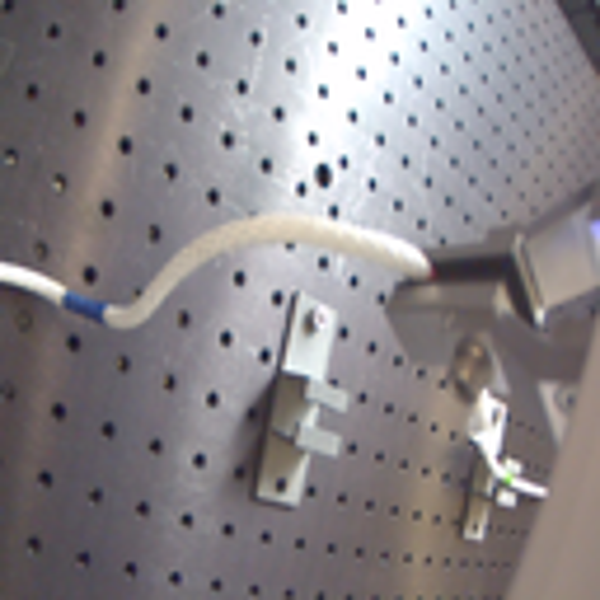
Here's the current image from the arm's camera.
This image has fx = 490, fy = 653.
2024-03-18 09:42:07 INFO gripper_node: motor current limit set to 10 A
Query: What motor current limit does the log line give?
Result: 10 A
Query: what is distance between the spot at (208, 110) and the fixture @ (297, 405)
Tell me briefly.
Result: 12.6 cm or so.
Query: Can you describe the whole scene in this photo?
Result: A metal board covered in a grid of small holes fills most of the view, with a white cable curving across it towards a grey device on the right. Two metal brackets are mounted on the board, and the one further right holds a thin white cable. The lighting leaves a bright glare near the top.
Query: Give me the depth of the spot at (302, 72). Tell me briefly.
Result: Around 27.4 cm.
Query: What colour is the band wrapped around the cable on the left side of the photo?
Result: Blue
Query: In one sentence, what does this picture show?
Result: It shows a perforated metal board with brackets fixed to it and a white cable running across to a grey device.
